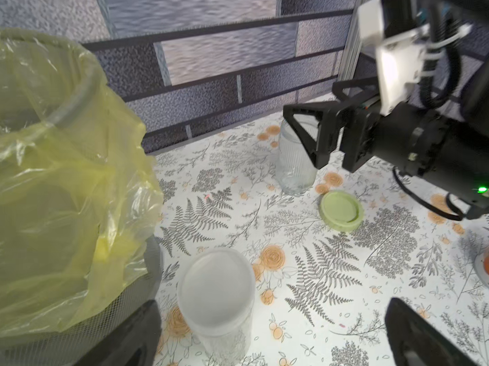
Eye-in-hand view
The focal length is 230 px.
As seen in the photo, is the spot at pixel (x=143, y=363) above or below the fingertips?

below

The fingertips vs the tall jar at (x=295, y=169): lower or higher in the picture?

lower

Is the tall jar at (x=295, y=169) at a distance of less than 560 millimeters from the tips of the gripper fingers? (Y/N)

Y

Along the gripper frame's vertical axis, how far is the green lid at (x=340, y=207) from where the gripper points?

down: 155 millimeters

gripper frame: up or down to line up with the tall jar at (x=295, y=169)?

down

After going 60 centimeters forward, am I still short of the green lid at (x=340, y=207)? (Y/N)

N

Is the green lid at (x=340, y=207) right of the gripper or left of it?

right

